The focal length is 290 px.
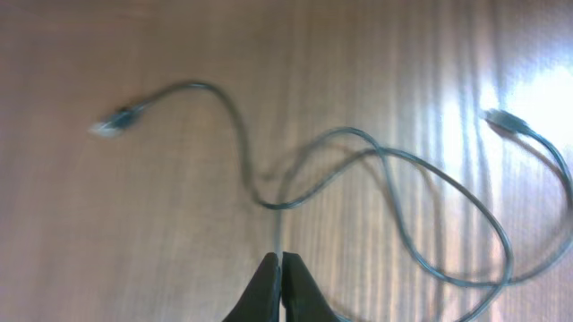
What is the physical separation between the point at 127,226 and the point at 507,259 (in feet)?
0.859

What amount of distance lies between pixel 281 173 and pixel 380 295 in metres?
0.106

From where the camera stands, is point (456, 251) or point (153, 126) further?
point (153, 126)

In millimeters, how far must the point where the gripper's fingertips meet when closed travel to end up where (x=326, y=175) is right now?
116

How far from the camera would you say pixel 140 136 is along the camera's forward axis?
0.707 feet

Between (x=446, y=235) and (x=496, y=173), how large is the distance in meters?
0.056

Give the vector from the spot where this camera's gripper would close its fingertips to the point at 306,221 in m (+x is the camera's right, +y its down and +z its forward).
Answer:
(0.016, 0.008, 0.107)

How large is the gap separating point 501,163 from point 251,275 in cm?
19.0

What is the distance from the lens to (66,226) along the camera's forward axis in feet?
0.690

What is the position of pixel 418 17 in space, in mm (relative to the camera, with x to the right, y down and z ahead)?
(101, -107, 216)

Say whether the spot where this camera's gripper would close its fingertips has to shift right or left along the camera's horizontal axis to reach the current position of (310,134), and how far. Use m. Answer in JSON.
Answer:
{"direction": "right", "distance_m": 0.019}

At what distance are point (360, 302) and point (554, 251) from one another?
0.435 ft

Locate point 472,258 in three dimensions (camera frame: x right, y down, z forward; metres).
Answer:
(0.126, 0.066, 0.192)

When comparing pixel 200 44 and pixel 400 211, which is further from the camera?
pixel 200 44

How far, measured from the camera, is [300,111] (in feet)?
0.693

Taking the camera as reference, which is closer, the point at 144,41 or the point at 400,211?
the point at 400,211

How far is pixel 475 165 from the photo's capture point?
20.0 centimetres

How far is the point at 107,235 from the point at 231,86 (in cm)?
14.1

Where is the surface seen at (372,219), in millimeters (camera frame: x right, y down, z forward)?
(61, 41, 199)

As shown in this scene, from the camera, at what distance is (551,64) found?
8.11 inches

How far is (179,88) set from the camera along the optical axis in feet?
0.716

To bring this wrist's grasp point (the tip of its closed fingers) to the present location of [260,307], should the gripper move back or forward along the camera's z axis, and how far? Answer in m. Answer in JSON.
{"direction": "back", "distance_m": 0.035}

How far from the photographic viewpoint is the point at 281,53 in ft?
0.714

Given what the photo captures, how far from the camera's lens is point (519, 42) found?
0.209m

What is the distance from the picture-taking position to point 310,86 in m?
0.213
